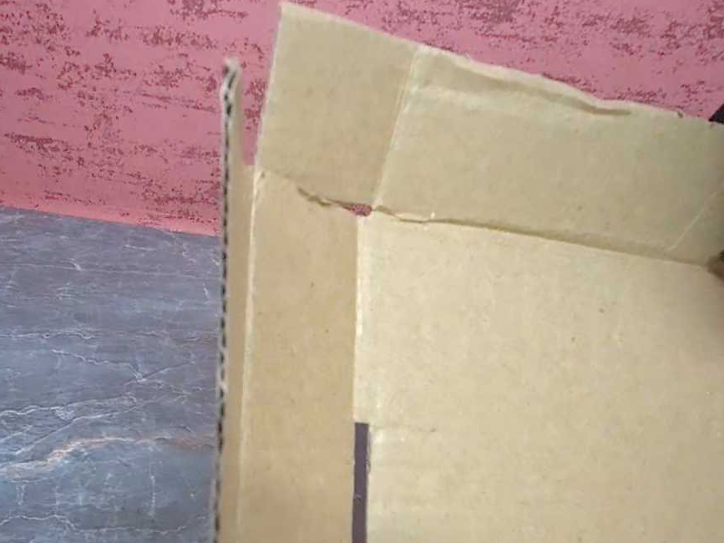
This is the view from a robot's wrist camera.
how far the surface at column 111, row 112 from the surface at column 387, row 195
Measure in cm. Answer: Roughly 40.4 cm in a straight line.
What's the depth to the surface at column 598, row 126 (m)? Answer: Roughly 0.179 m.
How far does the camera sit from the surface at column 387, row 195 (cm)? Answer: I'd estimate 15.1 cm.
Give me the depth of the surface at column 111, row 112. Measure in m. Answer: It's 0.469 m away.
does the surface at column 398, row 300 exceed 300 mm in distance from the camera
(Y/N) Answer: N
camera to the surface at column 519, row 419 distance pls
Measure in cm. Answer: 16.3 cm, roughly.
